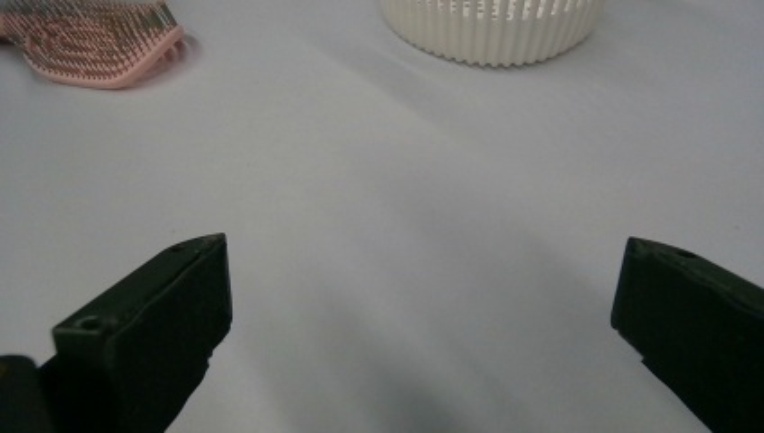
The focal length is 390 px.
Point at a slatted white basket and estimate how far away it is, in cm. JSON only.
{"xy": [478, 31], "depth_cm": 21.8}
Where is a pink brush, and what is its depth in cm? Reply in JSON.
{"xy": [90, 42], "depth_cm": 27.6}
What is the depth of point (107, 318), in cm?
5.7
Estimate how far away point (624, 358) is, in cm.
13.7
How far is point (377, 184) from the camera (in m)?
0.195
